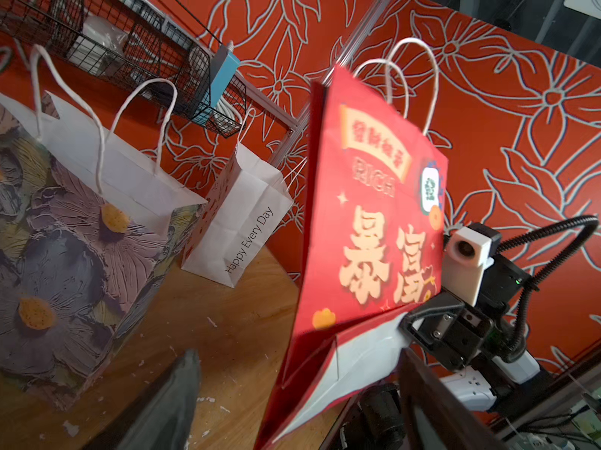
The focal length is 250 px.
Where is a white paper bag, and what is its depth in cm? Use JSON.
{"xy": [250, 200], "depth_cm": 56.5}
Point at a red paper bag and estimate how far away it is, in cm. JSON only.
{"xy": [375, 166], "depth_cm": 16.7}
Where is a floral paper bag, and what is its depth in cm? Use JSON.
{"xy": [47, 270], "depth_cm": 24.4}
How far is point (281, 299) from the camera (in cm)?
76.0
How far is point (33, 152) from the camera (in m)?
0.21
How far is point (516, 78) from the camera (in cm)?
67.2
